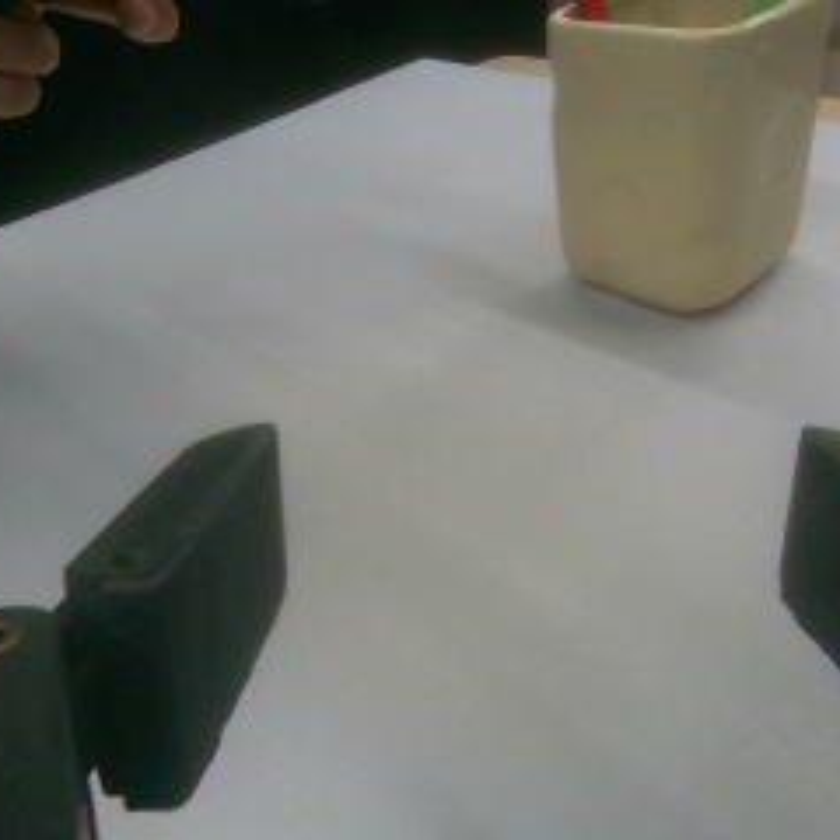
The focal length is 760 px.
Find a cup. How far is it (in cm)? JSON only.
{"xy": [684, 78], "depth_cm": 25.4}
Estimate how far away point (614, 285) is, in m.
0.331
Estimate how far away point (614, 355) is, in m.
0.303
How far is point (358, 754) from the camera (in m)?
0.189
